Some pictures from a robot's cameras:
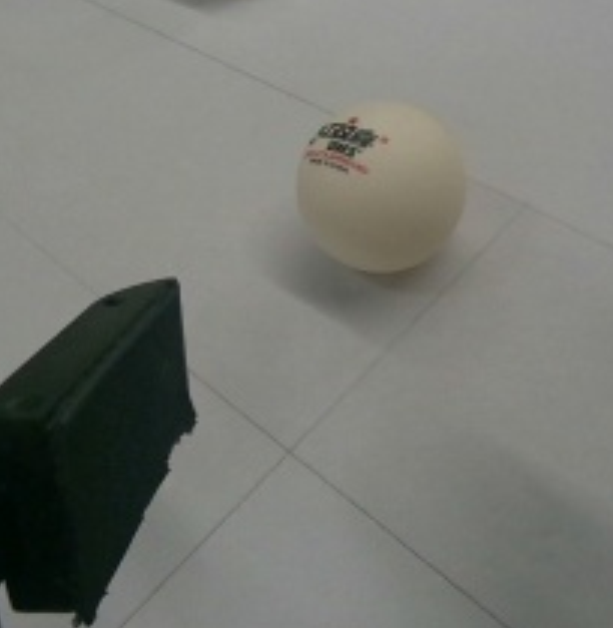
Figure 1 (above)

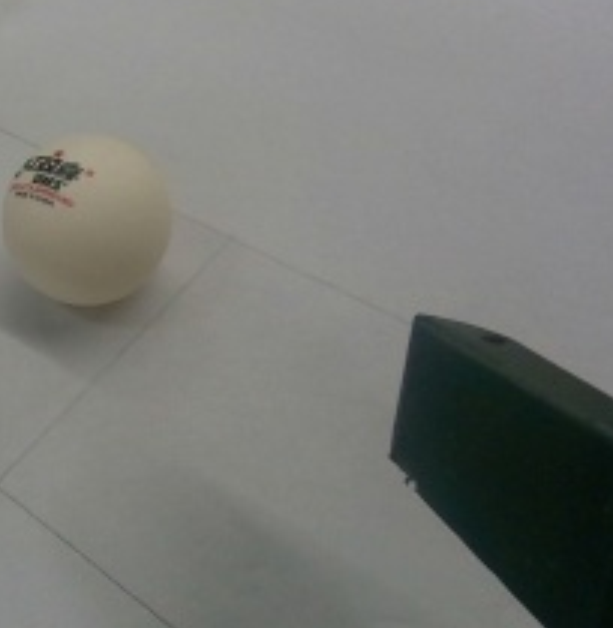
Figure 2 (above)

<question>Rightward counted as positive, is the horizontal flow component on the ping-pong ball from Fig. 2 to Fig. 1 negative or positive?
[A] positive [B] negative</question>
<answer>[A] positive</answer>
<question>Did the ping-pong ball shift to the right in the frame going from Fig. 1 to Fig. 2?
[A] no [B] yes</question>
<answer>[A] no</answer>
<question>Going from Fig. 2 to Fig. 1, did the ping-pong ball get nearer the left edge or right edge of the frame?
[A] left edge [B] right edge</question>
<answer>[B] right edge</answer>
